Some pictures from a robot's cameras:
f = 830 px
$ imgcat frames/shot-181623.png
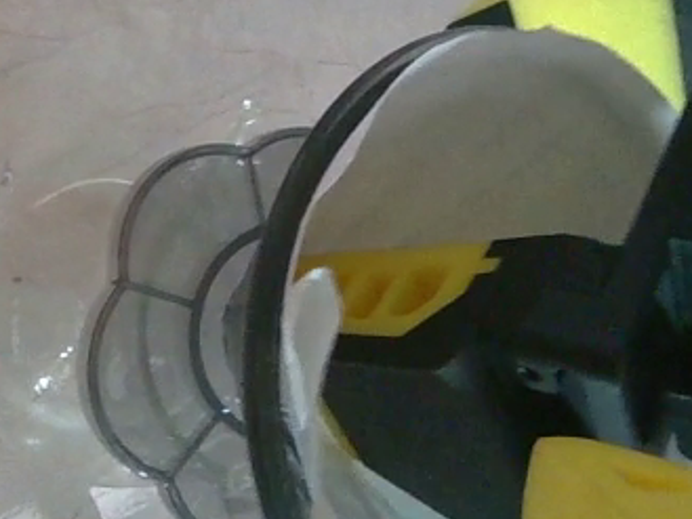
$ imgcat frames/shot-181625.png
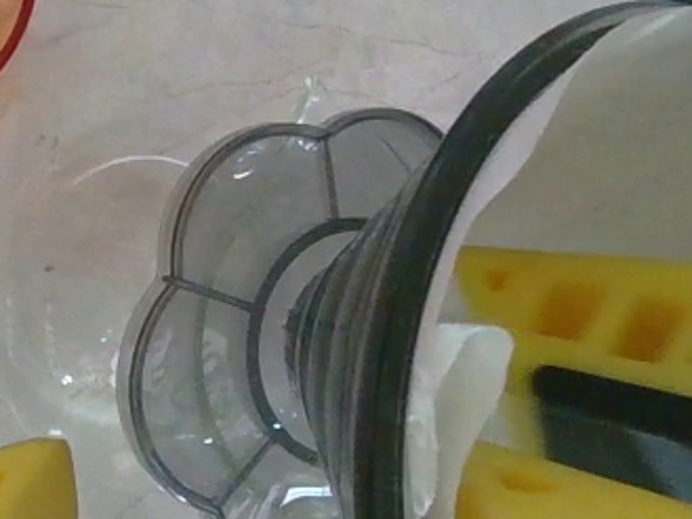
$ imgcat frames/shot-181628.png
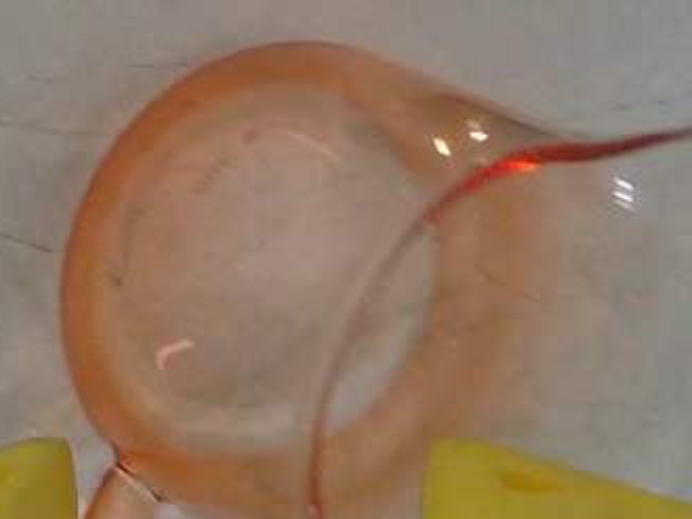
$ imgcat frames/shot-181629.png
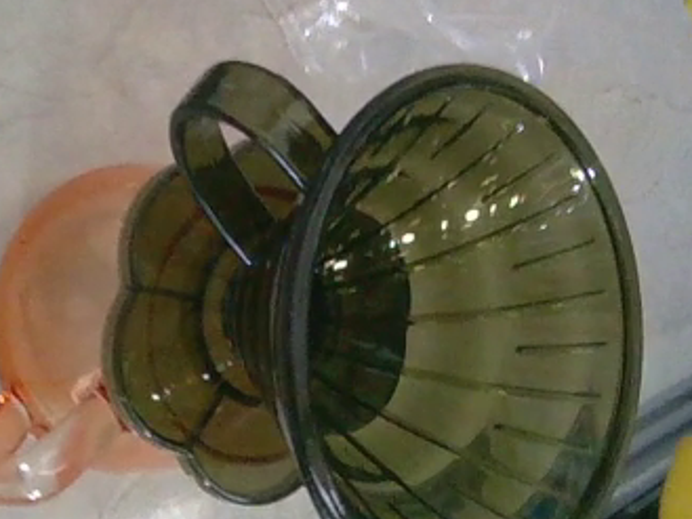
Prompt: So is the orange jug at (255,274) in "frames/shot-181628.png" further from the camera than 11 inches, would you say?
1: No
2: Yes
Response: 1

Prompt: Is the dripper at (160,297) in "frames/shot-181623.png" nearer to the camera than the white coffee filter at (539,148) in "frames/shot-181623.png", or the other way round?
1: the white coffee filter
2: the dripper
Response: 1

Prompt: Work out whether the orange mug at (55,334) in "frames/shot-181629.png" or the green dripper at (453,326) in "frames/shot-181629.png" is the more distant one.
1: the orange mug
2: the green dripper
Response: 1

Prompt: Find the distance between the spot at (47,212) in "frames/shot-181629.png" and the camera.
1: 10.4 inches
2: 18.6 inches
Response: 1

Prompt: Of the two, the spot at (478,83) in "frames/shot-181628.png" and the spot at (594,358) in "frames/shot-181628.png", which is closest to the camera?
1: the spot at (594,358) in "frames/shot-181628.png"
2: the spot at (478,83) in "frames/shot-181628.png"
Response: 2

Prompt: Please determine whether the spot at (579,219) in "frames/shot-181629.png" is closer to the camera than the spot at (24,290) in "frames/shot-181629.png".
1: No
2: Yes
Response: 2

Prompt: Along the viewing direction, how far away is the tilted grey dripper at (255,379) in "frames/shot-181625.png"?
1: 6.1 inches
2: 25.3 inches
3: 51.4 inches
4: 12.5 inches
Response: 1

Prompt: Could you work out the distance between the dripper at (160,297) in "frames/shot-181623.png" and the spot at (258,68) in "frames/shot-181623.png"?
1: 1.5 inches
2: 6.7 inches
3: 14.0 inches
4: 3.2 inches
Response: 2

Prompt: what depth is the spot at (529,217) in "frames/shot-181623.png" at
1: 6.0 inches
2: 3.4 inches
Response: 1

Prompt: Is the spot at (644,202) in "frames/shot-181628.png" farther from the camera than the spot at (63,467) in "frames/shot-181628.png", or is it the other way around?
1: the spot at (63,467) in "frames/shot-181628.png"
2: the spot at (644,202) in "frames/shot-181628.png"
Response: 2

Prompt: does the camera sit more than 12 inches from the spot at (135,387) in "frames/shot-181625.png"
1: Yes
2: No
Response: 2

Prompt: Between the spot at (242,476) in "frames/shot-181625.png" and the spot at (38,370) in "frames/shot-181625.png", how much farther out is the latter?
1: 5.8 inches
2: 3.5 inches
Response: 2

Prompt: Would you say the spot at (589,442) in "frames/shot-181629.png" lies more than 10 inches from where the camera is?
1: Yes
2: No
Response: 2

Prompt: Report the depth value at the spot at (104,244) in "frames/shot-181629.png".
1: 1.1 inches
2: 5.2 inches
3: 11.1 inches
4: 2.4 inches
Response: 3

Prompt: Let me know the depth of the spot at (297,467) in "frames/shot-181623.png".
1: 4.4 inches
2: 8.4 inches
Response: 1

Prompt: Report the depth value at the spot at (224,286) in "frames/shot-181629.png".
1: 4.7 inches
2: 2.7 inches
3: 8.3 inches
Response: 3

